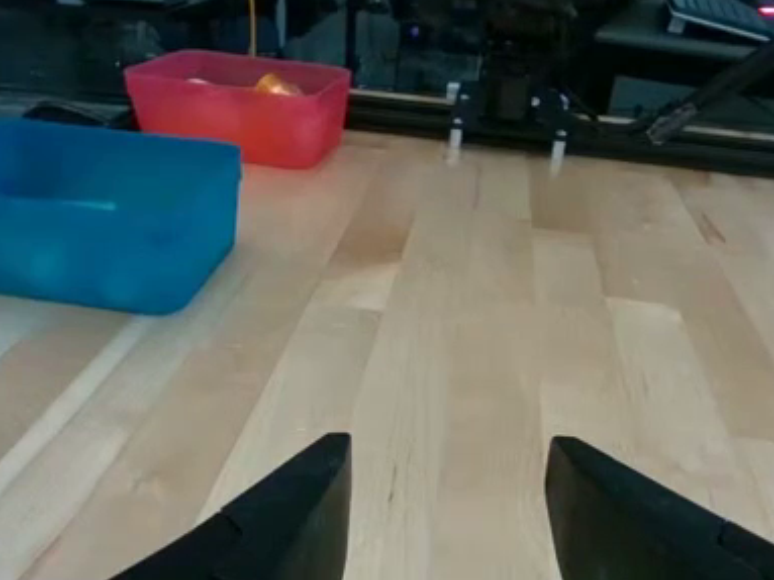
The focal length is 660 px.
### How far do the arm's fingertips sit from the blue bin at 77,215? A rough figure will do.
31 centimeters

